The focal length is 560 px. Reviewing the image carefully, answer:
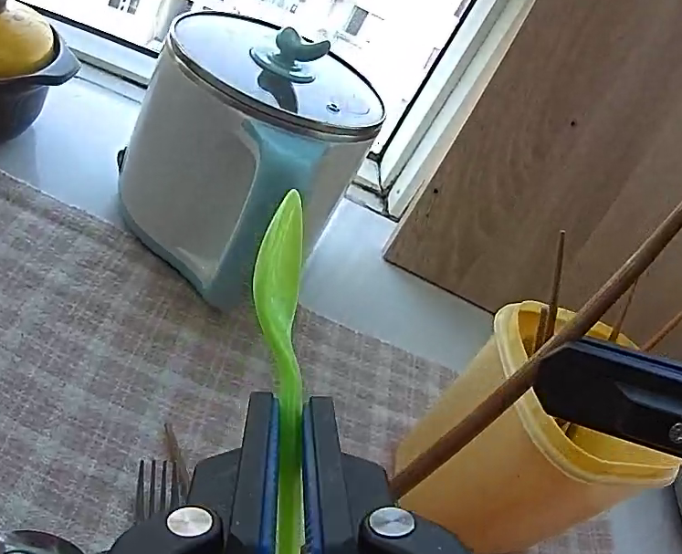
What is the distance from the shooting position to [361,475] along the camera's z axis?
95 millimetres

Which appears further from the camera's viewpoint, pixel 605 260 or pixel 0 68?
pixel 605 260

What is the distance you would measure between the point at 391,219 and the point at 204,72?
0.33 metres

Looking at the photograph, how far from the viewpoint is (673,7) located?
40.9cm

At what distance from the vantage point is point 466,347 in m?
0.51

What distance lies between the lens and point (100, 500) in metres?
0.26

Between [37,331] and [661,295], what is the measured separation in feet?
1.97

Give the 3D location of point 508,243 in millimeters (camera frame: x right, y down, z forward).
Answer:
(164, -32, 534)

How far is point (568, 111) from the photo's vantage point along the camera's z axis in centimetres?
46.7

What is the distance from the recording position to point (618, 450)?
0.33 meters

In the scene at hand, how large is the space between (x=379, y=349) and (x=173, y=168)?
0.696 ft

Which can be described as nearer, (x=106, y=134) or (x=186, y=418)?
(x=186, y=418)

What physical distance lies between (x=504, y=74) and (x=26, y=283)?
0.41m

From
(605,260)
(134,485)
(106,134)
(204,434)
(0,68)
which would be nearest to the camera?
(134,485)

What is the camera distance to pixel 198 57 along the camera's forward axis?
1.080ft

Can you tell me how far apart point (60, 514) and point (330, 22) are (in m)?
0.52

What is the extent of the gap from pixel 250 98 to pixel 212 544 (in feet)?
0.92

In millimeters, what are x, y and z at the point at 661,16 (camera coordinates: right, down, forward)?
(300, -233, 416)

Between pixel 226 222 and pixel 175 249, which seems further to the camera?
pixel 175 249

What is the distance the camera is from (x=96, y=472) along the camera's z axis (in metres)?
0.27

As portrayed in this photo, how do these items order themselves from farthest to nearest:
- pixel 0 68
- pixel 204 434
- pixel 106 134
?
1. pixel 106 134
2. pixel 0 68
3. pixel 204 434

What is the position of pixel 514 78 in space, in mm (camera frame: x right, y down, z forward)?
(154, -172, 455)

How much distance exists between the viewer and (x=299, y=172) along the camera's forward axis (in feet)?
1.03
